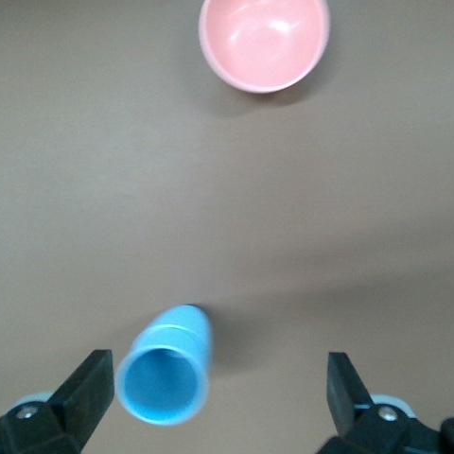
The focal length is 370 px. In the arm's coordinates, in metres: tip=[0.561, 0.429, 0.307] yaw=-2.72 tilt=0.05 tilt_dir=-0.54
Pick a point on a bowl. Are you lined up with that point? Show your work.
Bowl: at (261, 44)
Going straight down, the gripper lands at: (244, 255)
Offset right in the image ≈ 0.025 m
Offset up in the image ≈ 0.257 m
Image right, in the arm's axes = (cos(yaw), sin(yaw)) = (cos(-2.72), sin(-2.72)) = (-0.912, -0.409)
Image up, in the arm's axes = (-sin(yaw), cos(yaw)) = (0.409, -0.912)
Move = offset right × image right + offset up × image up = 0.025 × (-0.912, -0.409) + 0.257 × (0.409, -0.912) = (0.082, -0.245) m
New position = tip + move = (0.561, 0.429) + (0.082, -0.245) = (0.643, 0.184) m
Distance to move = √(0.082² + (-0.245)²) = 0.258 m
Lined up (within 0.02 m)? 0.258 ≥ 0.02, so no
